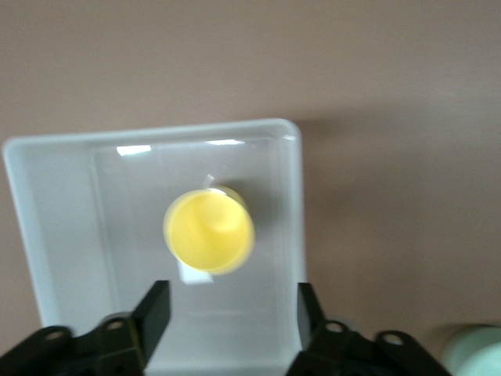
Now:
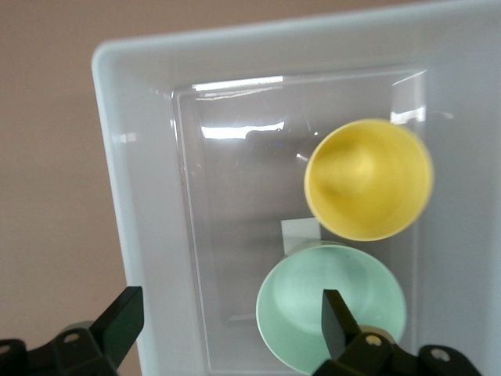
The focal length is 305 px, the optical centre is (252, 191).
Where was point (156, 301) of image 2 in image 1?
[67, 316]
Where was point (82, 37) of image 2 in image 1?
[8, 105]
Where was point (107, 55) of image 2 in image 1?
[14, 147]
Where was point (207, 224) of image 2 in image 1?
[117, 252]
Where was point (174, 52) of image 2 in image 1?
[66, 143]
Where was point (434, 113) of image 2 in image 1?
[283, 171]
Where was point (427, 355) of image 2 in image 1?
on the gripper
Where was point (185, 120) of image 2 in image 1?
[96, 172]
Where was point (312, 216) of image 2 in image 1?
hidden
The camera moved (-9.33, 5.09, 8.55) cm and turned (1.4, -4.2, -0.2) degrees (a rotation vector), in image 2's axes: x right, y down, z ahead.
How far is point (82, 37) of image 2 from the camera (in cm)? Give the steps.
In image 1: (8, 105)
Lens distortion: small
Without the rotation = (8, 105) rotated by (-1.4, 4.2, 0.2) degrees = (44, 117)
Disparity in y = 117 − 37 = 80 px
Pixels from centre = 117 − 191 = -74 px
Depth = (focal length × move down − pixels from centre × move ahead) ÷ disparity = (305 × 5.09 − (-74) × 8.55) ÷ 80 = (1552.45 − (-632.7)) ÷ 80 = 2185.15 ÷ 80 = 27.3 cm
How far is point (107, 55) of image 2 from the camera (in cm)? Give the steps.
In image 1: (14, 147)
Lens distortion: small
Without the rotation = (14, 147) rotated by (-1.4, 4.2, 0.2) degrees = (49, 156)
Disparity in y = 156 − 55 = 101 px
Pixels from centre = 156 − 191 = -35 px
Depth = (focal length × move down − pixels from centre × move ahead) ÷ disparity = (305 × 5.09 − (-35) × 8.55) ÷ 101 = (1552.45 − (-299.25)) ÷ 101 = 1851.7 ÷ 101 = 18.3 cm
